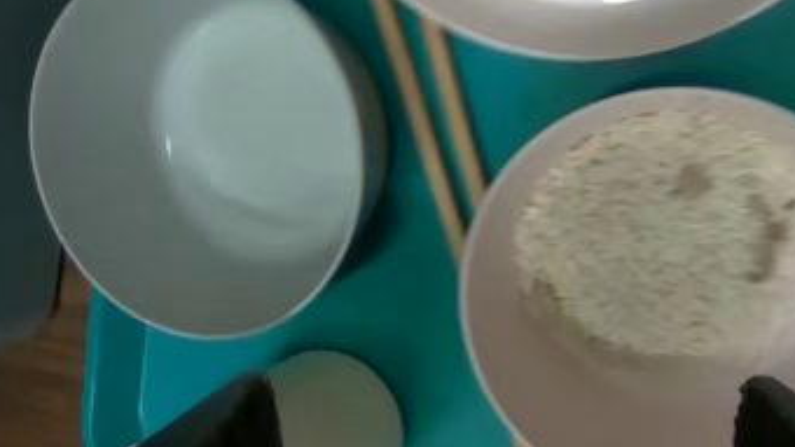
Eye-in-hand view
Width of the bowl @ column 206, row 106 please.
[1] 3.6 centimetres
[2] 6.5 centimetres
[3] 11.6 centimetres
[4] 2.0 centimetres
3
